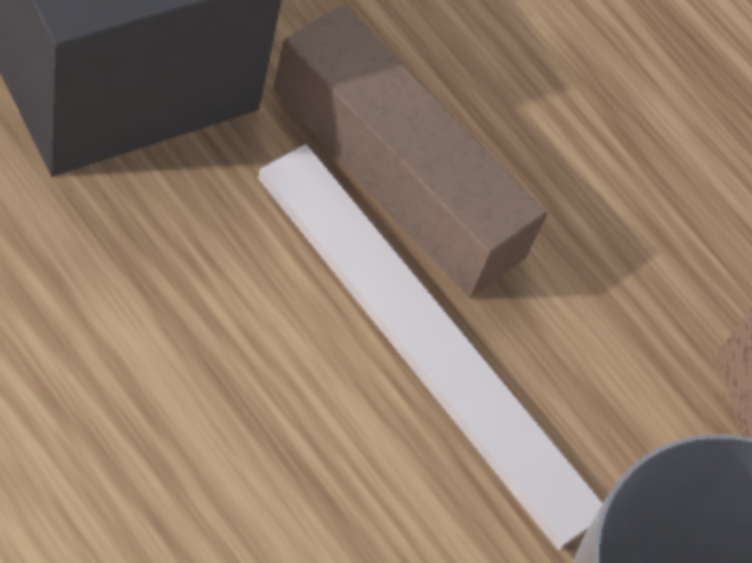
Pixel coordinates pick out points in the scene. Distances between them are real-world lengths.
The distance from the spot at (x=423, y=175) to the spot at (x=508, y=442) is 9 centimeters.
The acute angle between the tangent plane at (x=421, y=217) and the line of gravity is 0 degrees.
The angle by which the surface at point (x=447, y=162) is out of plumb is 90 degrees.
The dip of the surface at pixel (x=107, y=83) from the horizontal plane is 90 degrees.
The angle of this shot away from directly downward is 32 degrees.
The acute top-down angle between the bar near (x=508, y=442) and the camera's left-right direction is 52 degrees.
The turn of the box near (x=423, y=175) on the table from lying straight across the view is 49 degrees.
